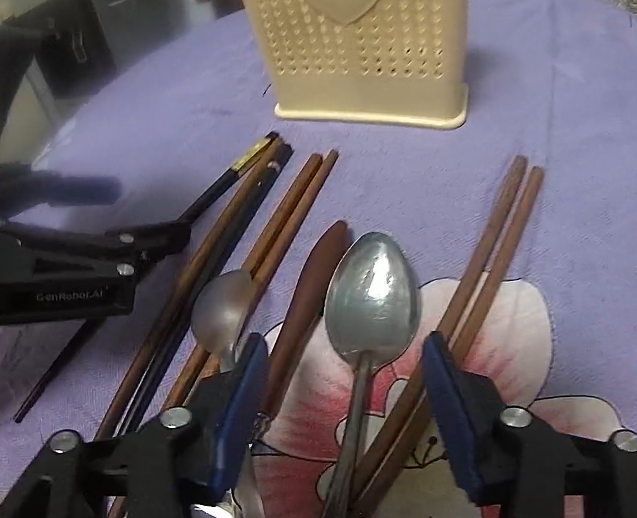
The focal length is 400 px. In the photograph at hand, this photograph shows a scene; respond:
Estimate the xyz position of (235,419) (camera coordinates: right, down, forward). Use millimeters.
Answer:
(-19, 36, 84)

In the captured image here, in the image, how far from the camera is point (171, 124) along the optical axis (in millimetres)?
295

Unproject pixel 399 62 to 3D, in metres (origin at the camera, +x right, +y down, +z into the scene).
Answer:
(0.045, -0.112, 0.204)

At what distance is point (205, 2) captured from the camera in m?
0.801

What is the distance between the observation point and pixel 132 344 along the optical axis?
17.3 cm

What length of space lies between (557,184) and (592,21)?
0.315 meters

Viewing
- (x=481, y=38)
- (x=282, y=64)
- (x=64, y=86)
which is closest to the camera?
(x=282, y=64)

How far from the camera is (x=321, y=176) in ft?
0.704

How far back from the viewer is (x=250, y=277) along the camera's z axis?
0.569 feet

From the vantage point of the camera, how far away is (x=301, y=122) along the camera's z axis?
25.8 centimetres

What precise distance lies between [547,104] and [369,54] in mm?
132

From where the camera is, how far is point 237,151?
0.250 m

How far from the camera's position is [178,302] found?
18.1 centimetres

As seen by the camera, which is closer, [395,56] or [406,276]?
[406,276]

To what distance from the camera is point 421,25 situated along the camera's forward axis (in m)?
0.180

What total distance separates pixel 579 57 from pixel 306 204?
287 mm

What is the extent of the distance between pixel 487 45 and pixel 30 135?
118.7 cm

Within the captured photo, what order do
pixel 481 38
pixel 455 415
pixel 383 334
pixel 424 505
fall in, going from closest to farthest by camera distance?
pixel 455 415, pixel 424 505, pixel 383 334, pixel 481 38

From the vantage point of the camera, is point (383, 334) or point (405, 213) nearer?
point (383, 334)

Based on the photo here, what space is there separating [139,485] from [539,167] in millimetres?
219

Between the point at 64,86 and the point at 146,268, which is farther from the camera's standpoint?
the point at 64,86

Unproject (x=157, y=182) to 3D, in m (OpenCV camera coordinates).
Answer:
(-0.109, -0.051, 0.249)
